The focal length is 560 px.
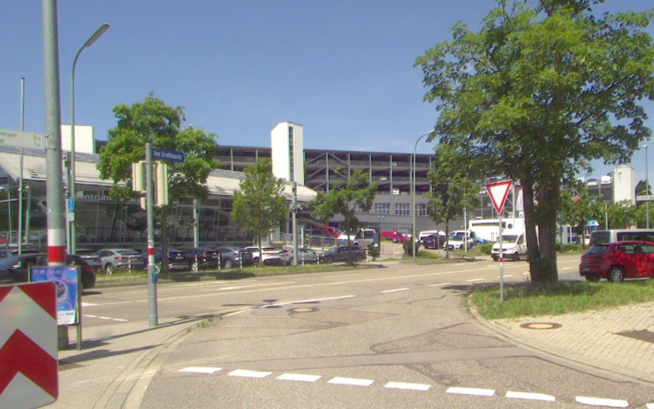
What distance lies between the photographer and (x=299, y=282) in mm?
23583

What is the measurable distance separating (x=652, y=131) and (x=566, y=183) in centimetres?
348

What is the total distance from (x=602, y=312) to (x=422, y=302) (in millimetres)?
5108

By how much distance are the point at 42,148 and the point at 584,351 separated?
8.72m

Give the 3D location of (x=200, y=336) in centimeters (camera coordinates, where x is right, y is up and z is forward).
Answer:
(-218, -222, 991)

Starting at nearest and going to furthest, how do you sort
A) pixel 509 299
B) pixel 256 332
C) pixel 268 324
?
pixel 256 332, pixel 268 324, pixel 509 299

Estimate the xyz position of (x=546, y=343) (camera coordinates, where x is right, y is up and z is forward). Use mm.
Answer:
(3517, -2138, 8550)

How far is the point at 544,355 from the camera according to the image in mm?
7796

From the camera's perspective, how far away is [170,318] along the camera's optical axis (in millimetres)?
12425

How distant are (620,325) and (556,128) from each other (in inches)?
187

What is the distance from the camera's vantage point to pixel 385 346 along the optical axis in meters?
8.58

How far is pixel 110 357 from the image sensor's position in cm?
815

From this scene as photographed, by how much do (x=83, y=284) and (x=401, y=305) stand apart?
7852 millimetres

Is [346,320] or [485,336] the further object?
[346,320]

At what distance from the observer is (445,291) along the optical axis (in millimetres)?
18136

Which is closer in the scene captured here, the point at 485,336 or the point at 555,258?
the point at 485,336

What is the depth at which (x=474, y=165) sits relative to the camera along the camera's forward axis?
14615mm

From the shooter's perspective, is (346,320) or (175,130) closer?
(346,320)

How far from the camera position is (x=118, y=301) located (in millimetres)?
17037

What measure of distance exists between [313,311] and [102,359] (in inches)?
229

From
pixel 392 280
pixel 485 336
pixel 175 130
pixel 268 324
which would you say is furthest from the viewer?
pixel 175 130

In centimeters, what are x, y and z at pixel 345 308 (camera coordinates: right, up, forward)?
(46, -247, 1374)

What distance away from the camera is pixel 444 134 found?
57.5 ft
